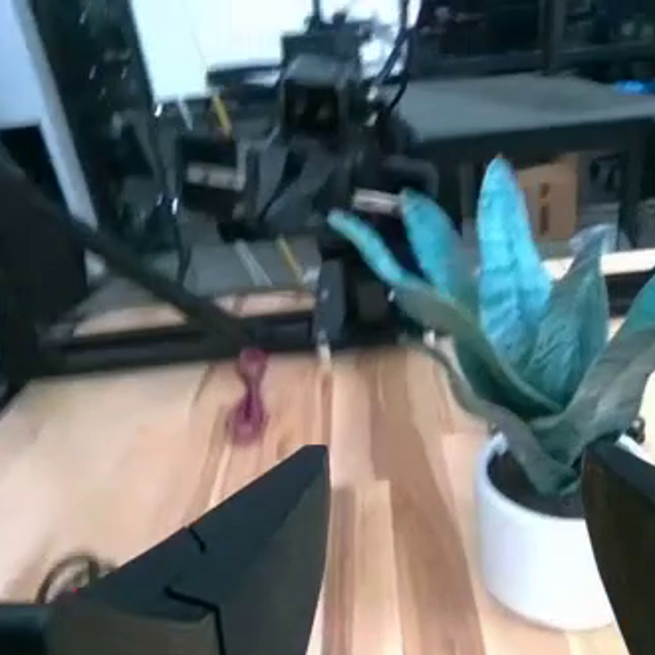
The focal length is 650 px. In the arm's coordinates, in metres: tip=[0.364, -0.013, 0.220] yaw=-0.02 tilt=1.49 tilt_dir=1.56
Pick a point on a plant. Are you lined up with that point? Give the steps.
Plant: pixel (550, 378)
Spot straight below the gripper: below the image
Gap right in the image ~ 0.051 m
Gap up in the image ~ 0.177 m
Image right, in the arm's axes = (cos(yaw), sin(yaw)) = (cos(-0.02), sin(-0.02)) = (1.000, -0.020)
Image up, in the arm's axes = (-sin(yaw), cos(yaw)) = (0.020, 1.000)
Move = gap right * image right + gap up * image up = 0.051 * (1.000, -0.020) + 0.177 * (0.020, 1.000) = (0.055, 0.176) m
Target = tip + move = (0.364, -0.013) + (0.055, 0.176) = (0.419, 0.163) m
Length of the move = sqrt(0.055**2 + 0.176**2) = 0.184 m
Lined up (within 0.02 m)? 0.184 >= 0.02, so no
